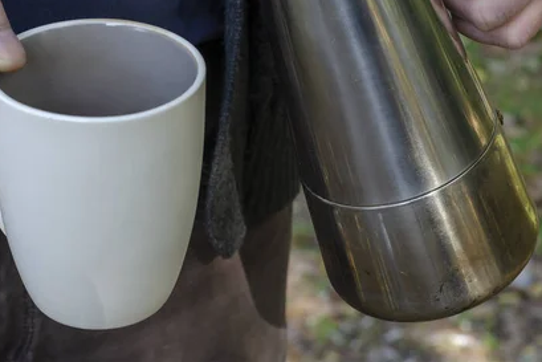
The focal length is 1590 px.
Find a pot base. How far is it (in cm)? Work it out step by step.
Position in the image: (431, 244)
Endpoints: (327, 273), (534, 212)
Size in pixels = sqrt((534 - 327)^2 + (273 - 212)^2) = 216 px
Actual size ≈ 8.8 cm
Depth = focal length * actual size / size in pixels = 1590 * 8.8 / 216 = 64.8 cm
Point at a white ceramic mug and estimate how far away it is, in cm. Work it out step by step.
Position in the image: (90, 163)
Endpoints: (85, 20), (101, 328)
Size in pixels = sqrt((101 - 85)^2 + (328 - 20)^2) = 308 px
Actual size ≈ 11.7 cm
Depth = focal length * actual size / size in pixels = 1590 * 11.7 / 308 = 60.4 cm
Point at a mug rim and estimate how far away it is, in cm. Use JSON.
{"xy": [102, 120], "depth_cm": 56.3}
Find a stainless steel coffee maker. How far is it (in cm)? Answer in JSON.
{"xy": [383, 93], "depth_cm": 61.8}
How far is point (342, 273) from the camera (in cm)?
67.0
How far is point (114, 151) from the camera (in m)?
0.570
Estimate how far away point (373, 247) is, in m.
0.646
